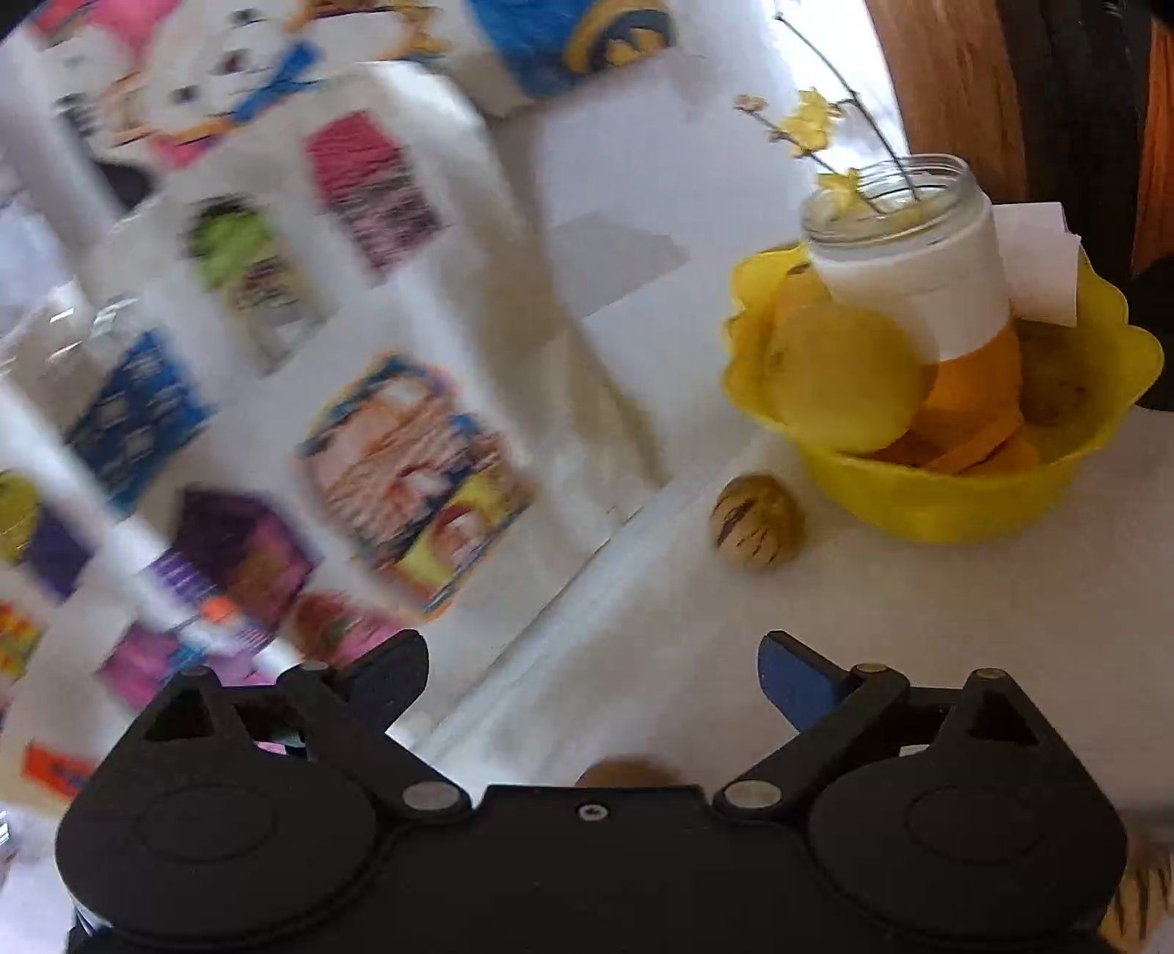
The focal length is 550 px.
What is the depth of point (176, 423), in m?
0.150
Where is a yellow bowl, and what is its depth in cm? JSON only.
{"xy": [952, 514], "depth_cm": 19.9}
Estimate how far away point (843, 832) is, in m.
0.045
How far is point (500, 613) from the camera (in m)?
0.268
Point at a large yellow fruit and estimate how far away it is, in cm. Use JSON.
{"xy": [845, 382], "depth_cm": 16.2}
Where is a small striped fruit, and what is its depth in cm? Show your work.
Position in the image: (756, 521)
Endpoints: (756, 473), (756, 569)
Size in pixels = 569 − 473 = 96 px
Physical size ≈ 4.9 cm
Depth = focal length × physical size / size in pixels = 550 × 4.9 / 96 = 28.1 cm
